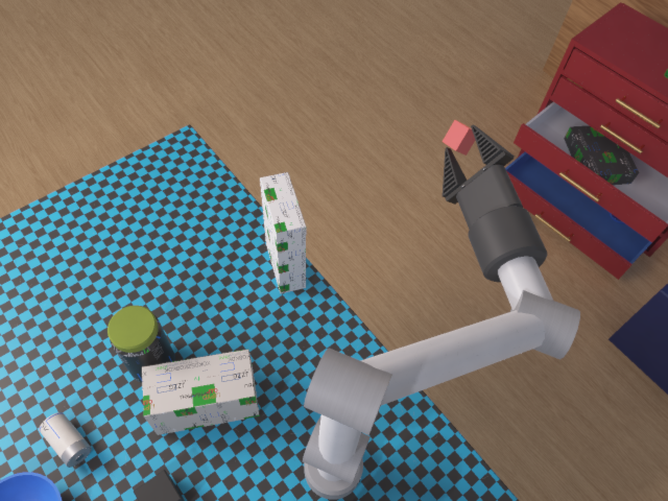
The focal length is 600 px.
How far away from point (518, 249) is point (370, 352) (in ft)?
0.958

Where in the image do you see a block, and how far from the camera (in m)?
[459,138], 0.746 m

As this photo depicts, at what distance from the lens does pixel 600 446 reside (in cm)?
171.8

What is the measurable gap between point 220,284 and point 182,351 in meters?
0.114

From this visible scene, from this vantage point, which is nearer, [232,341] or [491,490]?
[491,490]

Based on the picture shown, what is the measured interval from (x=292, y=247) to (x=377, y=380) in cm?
32.7

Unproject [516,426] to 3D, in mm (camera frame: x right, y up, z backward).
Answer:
(525, -507, -1738)

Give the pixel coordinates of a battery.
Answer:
(65, 439)

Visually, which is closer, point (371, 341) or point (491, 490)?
point (491, 490)

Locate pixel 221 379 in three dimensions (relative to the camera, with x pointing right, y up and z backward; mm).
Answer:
(-136, -156, -729)

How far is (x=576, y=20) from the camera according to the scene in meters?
2.293

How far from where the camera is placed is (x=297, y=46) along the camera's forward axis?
8.411 feet

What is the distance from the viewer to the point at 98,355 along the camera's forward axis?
2.698 feet

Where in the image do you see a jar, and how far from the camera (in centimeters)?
(139, 339), 70.8 centimeters

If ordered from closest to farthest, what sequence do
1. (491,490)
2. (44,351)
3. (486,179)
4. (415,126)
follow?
(486,179) → (491,490) → (44,351) → (415,126)

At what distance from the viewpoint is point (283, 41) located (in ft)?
8.455

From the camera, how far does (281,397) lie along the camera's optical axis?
803 millimetres

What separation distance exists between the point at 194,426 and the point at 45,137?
1.834m

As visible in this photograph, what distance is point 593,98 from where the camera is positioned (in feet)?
6.098

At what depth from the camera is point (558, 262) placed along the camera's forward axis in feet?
6.700

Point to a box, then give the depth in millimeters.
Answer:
(199, 391), 719 millimeters
